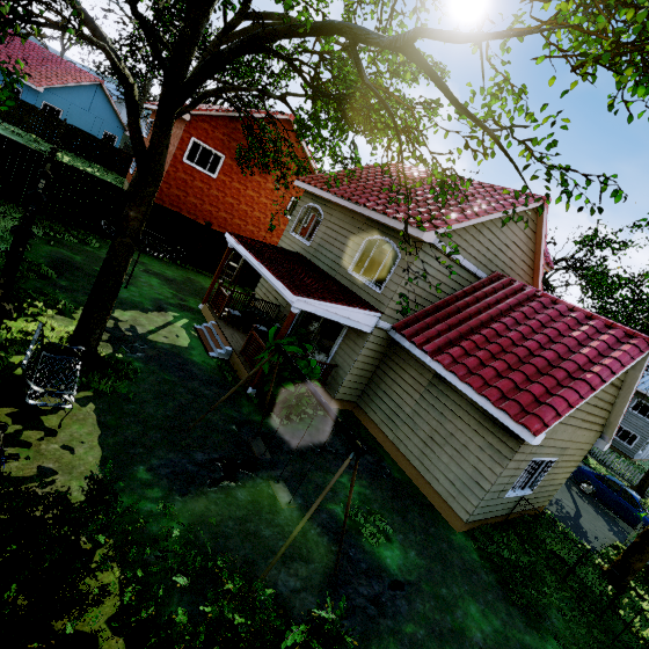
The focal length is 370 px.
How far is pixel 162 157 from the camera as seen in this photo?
7.29m

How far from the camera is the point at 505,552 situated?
9.35 m

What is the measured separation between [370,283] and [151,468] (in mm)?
8218

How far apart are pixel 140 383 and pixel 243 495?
3.63 m

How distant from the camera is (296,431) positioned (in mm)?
9936

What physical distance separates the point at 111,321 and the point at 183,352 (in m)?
2.05

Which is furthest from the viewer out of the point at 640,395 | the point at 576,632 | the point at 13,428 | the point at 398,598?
the point at 640,395

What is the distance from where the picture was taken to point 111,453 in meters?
6.44

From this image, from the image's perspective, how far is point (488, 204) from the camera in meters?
12.1

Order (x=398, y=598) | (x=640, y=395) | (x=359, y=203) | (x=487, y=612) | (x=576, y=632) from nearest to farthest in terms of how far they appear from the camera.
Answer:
(x=398, y=598) < (x=487, y=612) < (x=576, y=632) < (x=359, y=203) < (x=640, y=395)

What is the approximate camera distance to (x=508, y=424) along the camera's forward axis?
8523 mm

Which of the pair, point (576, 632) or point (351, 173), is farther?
point (351, 173)

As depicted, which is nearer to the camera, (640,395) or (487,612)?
(487,612)

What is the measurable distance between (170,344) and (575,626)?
39.7 ft

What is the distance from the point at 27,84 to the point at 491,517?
4464 cm

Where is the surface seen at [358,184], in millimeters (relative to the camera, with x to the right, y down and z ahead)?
(1407, -5638, 14902)

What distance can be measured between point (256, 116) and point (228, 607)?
78.0ft

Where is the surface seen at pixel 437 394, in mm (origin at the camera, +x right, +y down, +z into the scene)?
(3296, 2029, 10619)

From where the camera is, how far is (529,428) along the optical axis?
809 centimetres

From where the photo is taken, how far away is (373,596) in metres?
6.25

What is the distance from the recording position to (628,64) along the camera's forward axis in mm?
3631

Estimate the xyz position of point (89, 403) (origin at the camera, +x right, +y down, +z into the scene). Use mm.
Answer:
(-4426, 1500, 7234)

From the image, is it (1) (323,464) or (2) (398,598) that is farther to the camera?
(1) (323,464)
